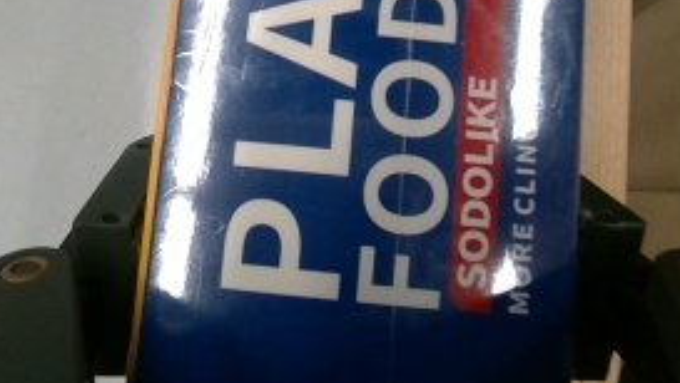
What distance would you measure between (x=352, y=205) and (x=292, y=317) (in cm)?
1.6

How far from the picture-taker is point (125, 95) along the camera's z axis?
0.479ft

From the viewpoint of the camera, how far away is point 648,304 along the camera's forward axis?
0.07 m

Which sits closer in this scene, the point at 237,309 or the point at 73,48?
the point at 237,309

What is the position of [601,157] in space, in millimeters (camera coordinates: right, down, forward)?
(81, -11, 179)

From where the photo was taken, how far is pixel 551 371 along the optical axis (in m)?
0.07

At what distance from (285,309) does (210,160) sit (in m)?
0.02

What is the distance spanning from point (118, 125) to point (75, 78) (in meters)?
0.02

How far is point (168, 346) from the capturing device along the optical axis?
0.229 feet

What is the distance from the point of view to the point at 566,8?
73 millimetres

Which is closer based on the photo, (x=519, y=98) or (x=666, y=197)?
(x=519, y=98)

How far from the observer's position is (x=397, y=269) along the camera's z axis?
7.1 centimetres

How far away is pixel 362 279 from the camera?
0.07m

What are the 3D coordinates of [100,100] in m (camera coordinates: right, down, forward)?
(-0.068, -0.026, 0.145)

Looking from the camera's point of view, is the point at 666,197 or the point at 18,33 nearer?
the point at 18,33

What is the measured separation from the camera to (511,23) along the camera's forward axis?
0.07m

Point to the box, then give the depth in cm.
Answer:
[369, 162], 7.2 cm

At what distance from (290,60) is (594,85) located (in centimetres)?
14.1
